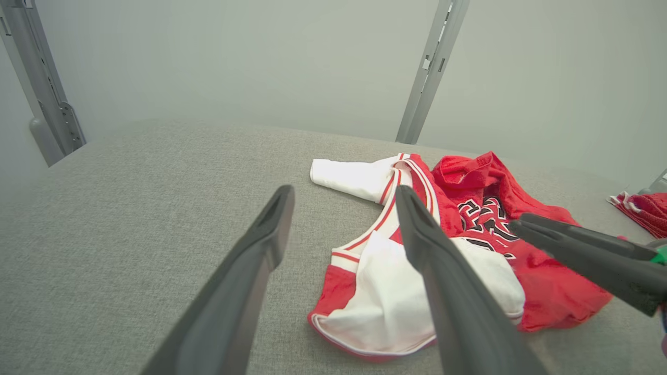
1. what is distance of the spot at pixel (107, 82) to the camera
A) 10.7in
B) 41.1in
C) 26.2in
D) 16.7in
C
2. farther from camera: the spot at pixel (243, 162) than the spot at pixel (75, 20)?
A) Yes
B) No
B
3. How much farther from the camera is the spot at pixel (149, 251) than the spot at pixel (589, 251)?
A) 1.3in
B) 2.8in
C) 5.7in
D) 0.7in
B
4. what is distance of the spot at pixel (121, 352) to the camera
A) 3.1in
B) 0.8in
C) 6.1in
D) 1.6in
C
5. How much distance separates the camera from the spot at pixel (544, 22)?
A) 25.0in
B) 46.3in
A
